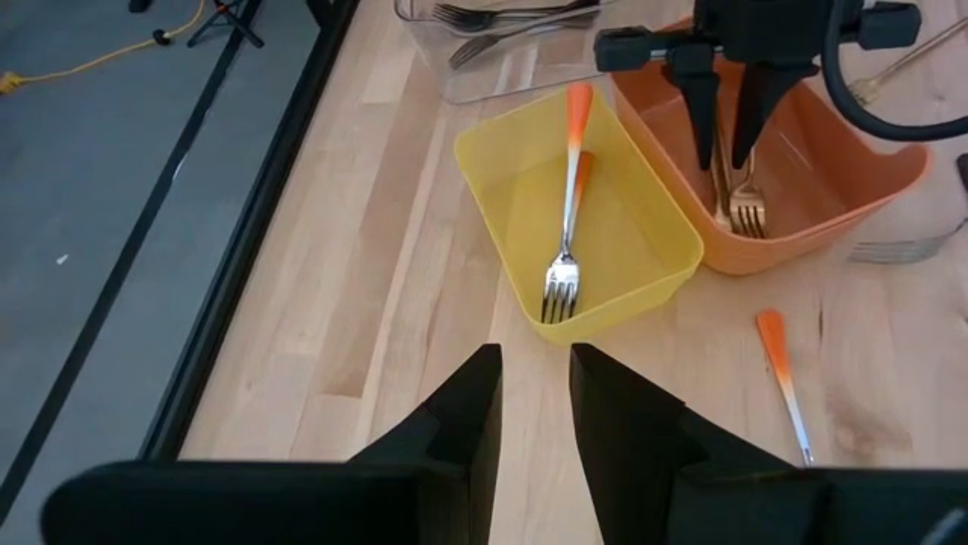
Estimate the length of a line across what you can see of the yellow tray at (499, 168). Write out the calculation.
Actual size ≈ 14.2 cm
Edges: (497, 250), (654, 172)
Apparent size = √((654 − 497)² + (250 − 172)²) = 175 px
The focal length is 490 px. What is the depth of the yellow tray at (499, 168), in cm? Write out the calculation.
Depth = focal length × actual size ÷ apparent size = 490 × 14.2 ÷ 175 = 39.8 cm
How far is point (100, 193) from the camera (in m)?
1.825
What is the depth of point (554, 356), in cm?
37.4
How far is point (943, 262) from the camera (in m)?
0.348
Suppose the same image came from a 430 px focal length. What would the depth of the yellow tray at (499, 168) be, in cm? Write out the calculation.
Depth = focal length × actual size ÷ apparent size = 430 × 14.2 ÷ 175 = 34.9 cm
